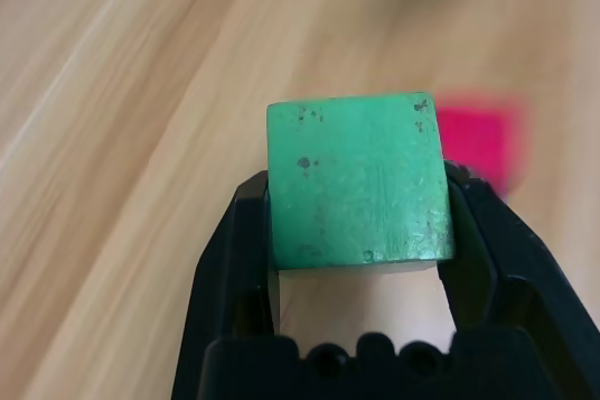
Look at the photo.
In the real world, how wide is the green block seen at <359, 178>? Reply in plain English. About 4.0 cm.
Estimate depth: the green block seen at <359, 178>. Reply in plain English. Its depth is about 10.0 cm.
